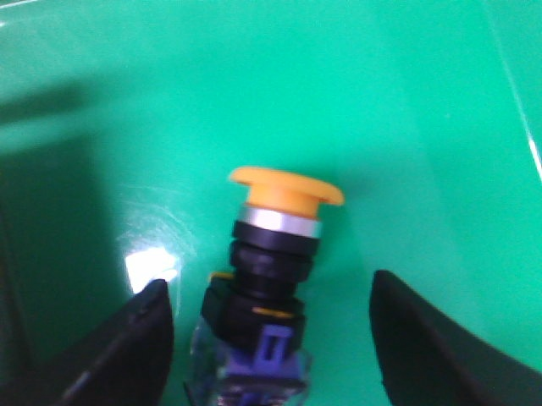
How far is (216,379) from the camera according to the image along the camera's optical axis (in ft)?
0.390

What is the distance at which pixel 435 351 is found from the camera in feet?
0.252

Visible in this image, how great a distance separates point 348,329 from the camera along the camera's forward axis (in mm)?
167

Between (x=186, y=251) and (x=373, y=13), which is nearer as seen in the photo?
(x=186, y=251)

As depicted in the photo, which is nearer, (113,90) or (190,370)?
(190,370)

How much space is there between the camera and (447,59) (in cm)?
18.6

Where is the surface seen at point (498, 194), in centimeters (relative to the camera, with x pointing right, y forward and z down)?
(9.9, 18.2, 0.0)

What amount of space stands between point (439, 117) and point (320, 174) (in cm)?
5.9

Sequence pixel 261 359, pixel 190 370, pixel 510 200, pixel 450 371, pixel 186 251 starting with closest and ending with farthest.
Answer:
pixel 450 371, pixel 261 359, pixel 190 370, pixel 186 251, pixel 510 200

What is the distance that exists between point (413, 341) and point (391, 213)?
0.308 ft

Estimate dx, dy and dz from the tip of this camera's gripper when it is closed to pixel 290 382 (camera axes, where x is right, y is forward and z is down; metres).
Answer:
(0.003, 0.005, 0.023)

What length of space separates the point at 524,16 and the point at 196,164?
151mm

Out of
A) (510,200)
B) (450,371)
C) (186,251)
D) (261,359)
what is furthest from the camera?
(510,200)

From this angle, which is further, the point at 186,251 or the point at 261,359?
the point at 186,251

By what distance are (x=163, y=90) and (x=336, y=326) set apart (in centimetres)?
11.7

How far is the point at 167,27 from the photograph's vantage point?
172mm

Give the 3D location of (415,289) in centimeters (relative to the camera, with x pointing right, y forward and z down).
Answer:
(6.1, 17.3, 4.0)

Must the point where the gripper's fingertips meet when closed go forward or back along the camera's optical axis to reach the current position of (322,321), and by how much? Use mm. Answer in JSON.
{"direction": "forward", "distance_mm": 50}

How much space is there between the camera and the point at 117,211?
0.160 m

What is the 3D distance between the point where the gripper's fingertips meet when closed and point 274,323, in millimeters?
7

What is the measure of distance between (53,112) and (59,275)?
0.062m

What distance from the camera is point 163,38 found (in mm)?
171

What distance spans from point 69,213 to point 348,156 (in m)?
0.113

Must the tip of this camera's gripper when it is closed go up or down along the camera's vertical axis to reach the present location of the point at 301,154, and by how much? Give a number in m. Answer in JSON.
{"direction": "up", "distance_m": 0.048}

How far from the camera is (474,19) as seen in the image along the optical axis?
190mm

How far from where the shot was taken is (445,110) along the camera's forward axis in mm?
183

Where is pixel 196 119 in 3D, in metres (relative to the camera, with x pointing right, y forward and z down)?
(-0.029, 0.169, -0.030)
